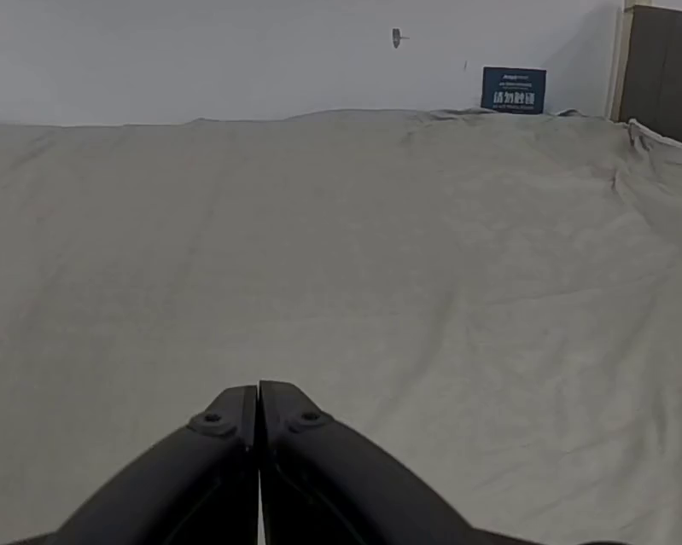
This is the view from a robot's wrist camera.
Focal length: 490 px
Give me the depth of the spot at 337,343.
It's about 41.5 centimetres away.
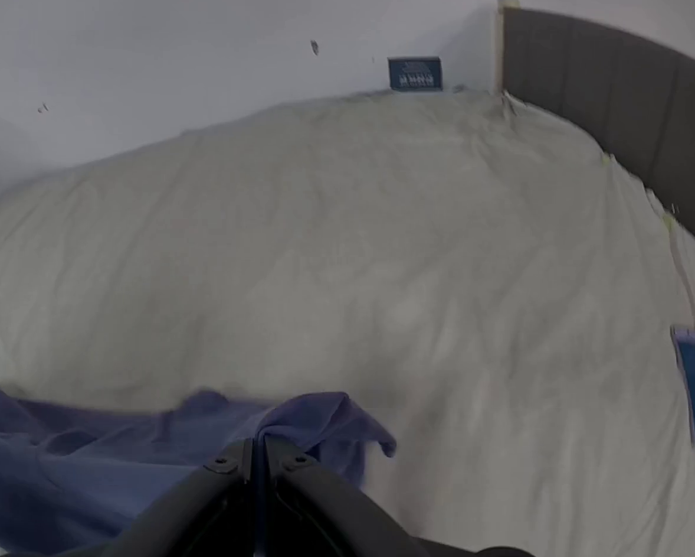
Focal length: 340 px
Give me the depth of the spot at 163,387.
It's about 28.1 centimetres away.
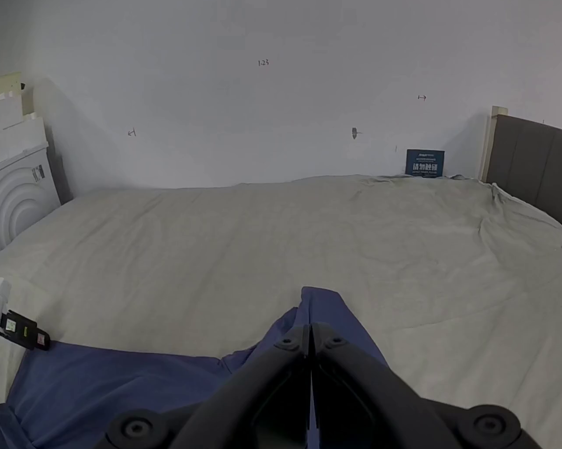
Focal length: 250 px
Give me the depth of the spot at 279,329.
It's about 33.7 centimetres away.
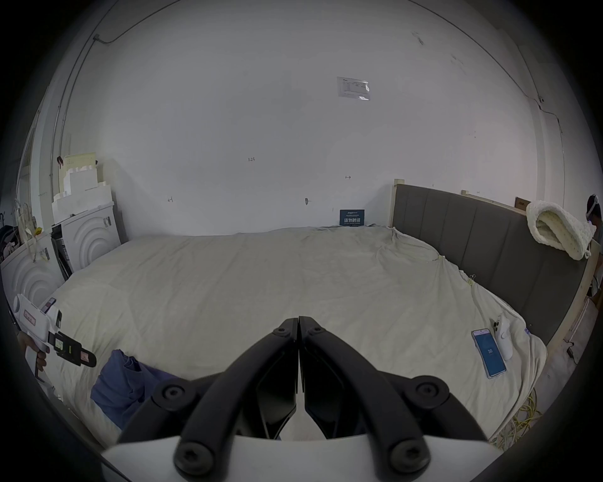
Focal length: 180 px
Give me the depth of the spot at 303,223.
It's about 118.2 centimetres away.
